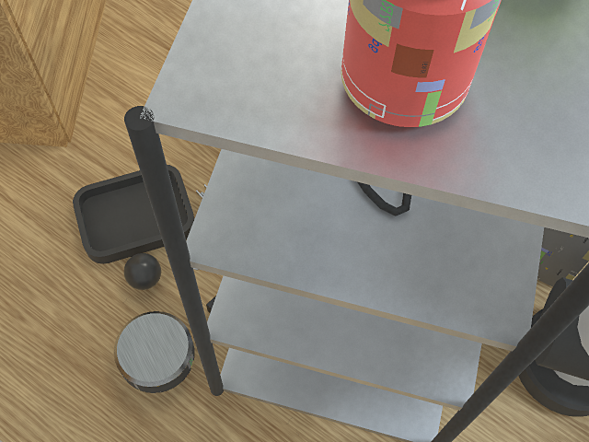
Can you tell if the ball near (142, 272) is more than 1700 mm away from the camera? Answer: No
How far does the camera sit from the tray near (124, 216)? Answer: 918 mm.
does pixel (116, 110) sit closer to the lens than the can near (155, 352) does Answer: No
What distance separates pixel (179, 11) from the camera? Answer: Close to 1077 mm.
